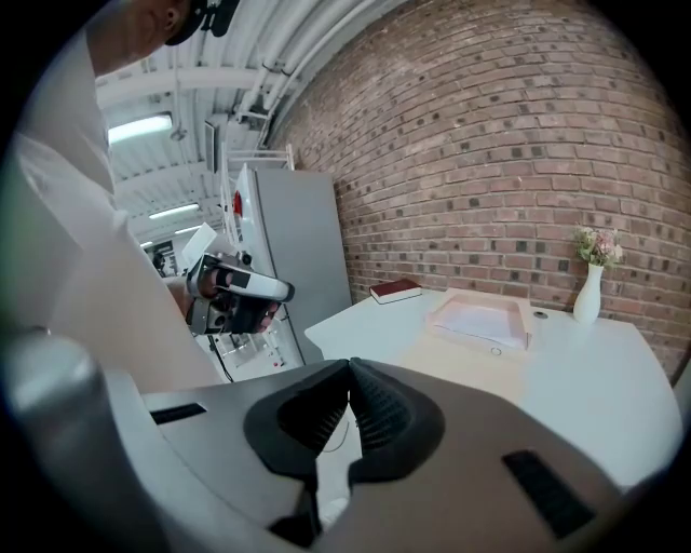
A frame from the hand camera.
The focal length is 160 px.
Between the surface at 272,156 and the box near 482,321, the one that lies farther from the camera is the surface at 272,156.
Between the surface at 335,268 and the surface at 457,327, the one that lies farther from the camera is the surface at 335,268.
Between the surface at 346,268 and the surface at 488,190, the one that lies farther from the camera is the surface at 346,268.
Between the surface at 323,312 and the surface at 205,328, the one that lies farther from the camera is the surface at 323,312.
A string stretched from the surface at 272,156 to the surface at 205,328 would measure one hundred eighty-four centimetres.
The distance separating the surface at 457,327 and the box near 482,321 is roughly eleven centimetres.
